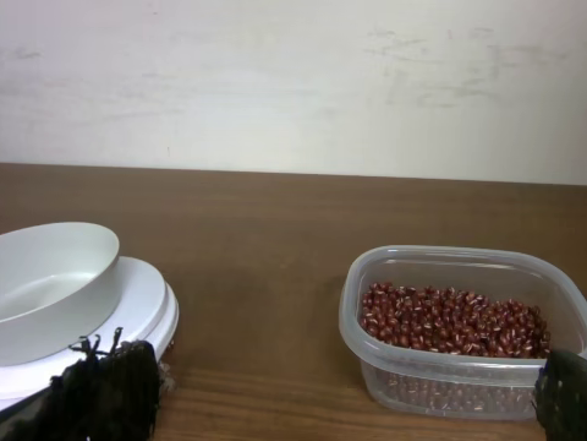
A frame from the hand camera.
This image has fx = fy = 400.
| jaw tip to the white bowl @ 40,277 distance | 34 cm |
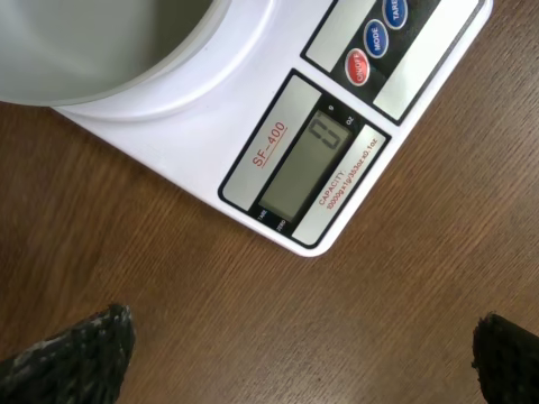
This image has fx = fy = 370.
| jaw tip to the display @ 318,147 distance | 10 cm |
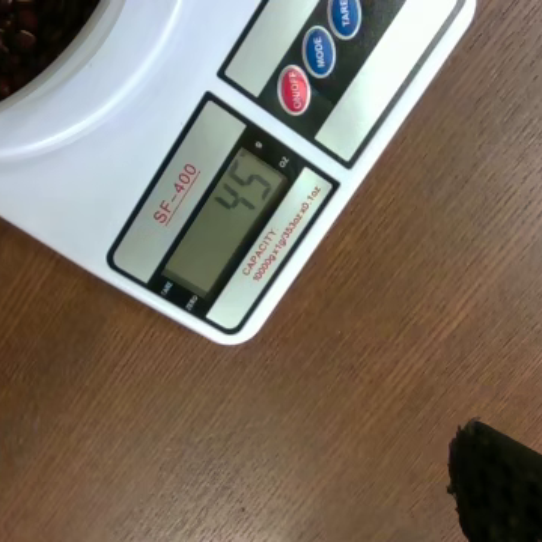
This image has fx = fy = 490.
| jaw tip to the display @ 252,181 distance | 10 cm |
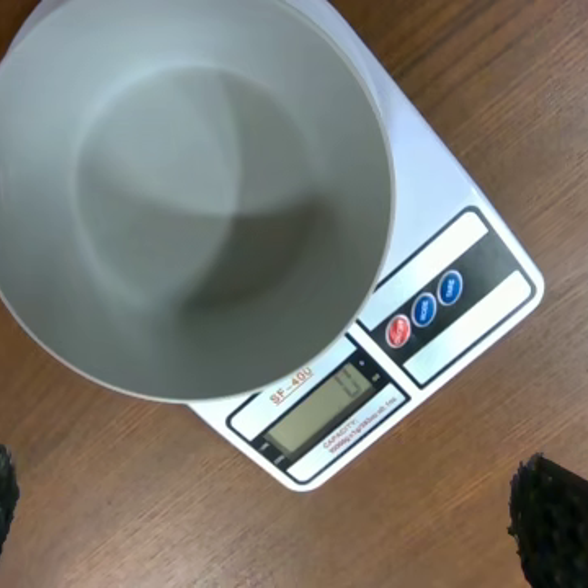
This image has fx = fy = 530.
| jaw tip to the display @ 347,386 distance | 15 cm |
